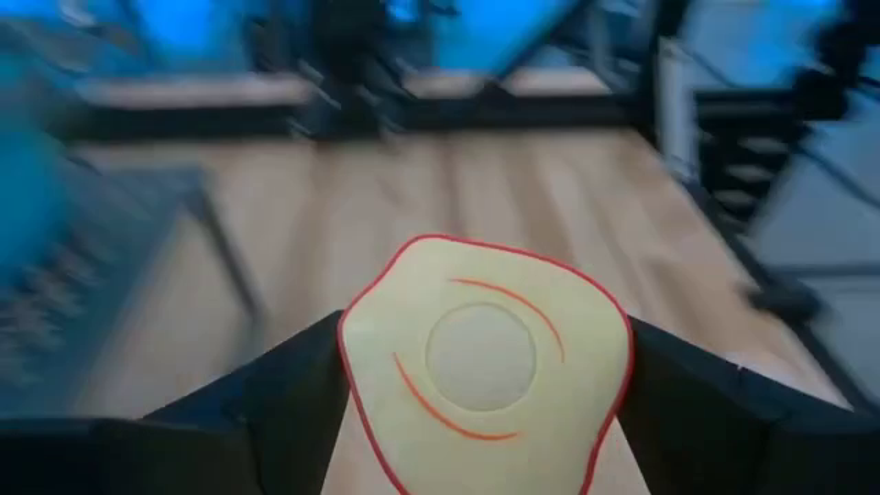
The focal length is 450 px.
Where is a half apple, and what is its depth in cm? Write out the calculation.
Pixel: (484, 360)
Opposite edges: (345, 365), (630, 365)
Apparent size = 630 − 345 = 285 px
Physical size ≈ 5.6 cm
Distance = focal length × physical size / apparent size = 450 × 5.6 / 285 = 8.8 cm
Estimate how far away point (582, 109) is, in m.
0.56
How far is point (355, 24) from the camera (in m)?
0.47
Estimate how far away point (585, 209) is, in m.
0.44
